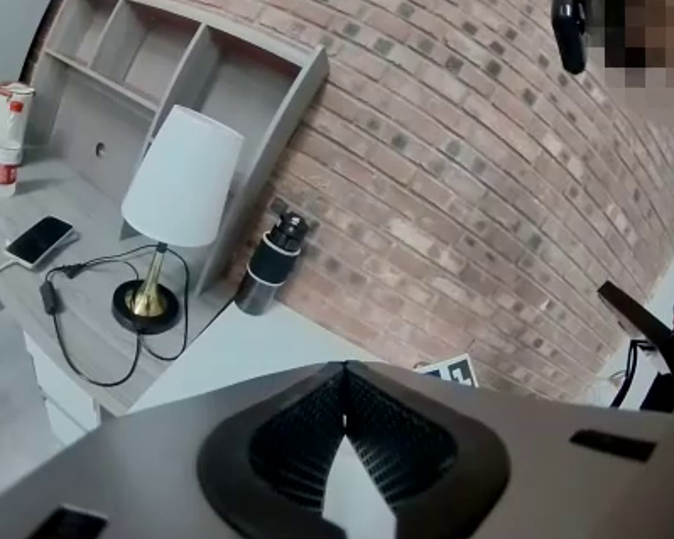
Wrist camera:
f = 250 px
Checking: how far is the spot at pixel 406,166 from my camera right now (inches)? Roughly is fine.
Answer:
22 in
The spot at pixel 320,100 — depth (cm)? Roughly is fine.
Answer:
52 cm
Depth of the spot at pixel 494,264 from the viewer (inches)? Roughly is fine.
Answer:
24 in
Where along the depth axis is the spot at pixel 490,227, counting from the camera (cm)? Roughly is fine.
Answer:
58 cm
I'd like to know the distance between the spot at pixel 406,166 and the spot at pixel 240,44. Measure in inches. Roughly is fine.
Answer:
18 in
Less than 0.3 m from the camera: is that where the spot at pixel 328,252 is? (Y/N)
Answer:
N
